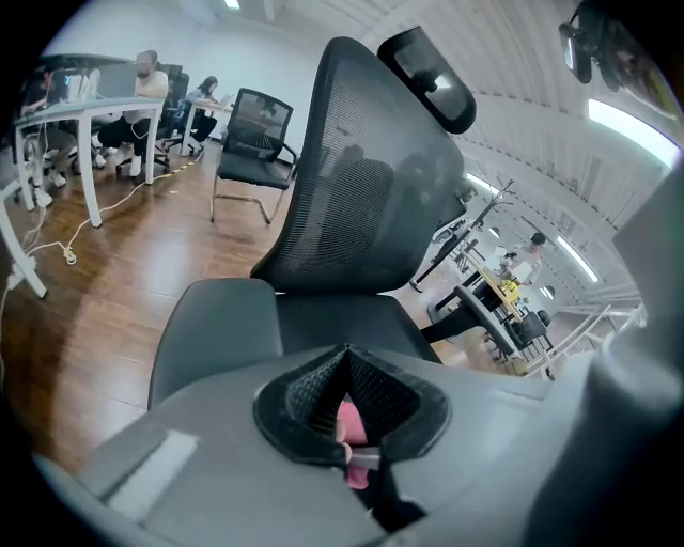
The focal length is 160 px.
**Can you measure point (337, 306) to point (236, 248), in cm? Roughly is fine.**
87cm

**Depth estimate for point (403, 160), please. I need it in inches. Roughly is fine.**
12in

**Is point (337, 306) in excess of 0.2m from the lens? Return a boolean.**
True

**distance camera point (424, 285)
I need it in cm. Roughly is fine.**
218cm

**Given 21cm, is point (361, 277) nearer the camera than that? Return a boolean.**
False

